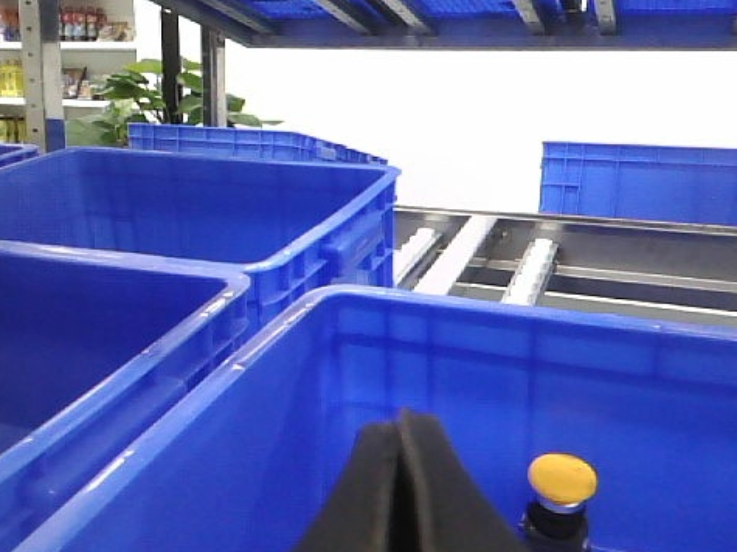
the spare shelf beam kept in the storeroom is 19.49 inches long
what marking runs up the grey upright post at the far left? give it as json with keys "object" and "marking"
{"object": "grey upright post", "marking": "a column of small holes"}
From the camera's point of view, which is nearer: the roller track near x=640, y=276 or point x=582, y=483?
point x=582, y=483
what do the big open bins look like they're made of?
plastic
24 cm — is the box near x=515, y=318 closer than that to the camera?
no
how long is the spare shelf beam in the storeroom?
19.49 inches
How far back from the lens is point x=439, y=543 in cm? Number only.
7.9
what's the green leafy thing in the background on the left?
a plant
